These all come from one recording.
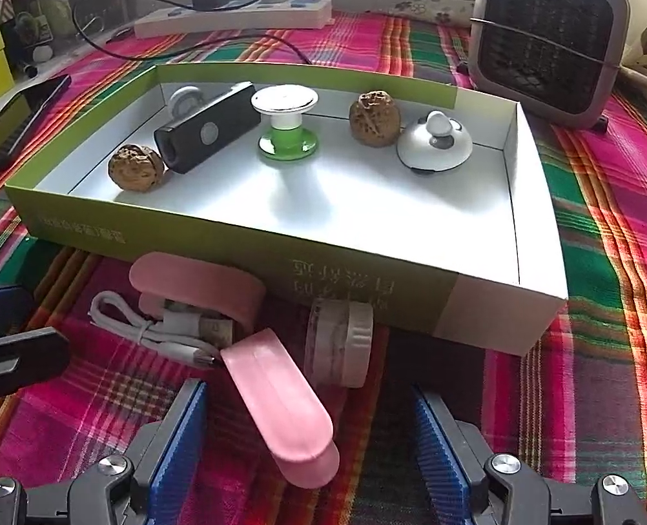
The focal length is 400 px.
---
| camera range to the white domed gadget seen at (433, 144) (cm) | 19.0 |
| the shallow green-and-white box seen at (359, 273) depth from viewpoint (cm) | 12.0 |
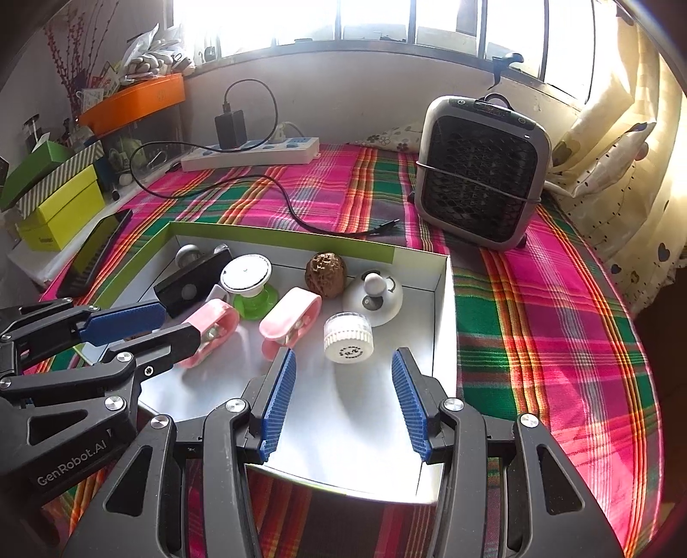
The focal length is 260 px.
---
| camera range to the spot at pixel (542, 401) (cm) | 12.4 |
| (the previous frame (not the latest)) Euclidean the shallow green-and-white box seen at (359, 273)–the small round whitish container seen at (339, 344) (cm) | 2.3 |
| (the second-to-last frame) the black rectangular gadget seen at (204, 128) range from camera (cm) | 19.7 |
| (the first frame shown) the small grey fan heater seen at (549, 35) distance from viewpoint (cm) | 21.5 |
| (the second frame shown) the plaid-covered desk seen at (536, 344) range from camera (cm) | 15.5 |
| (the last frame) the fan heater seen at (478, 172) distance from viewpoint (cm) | 18.4 |
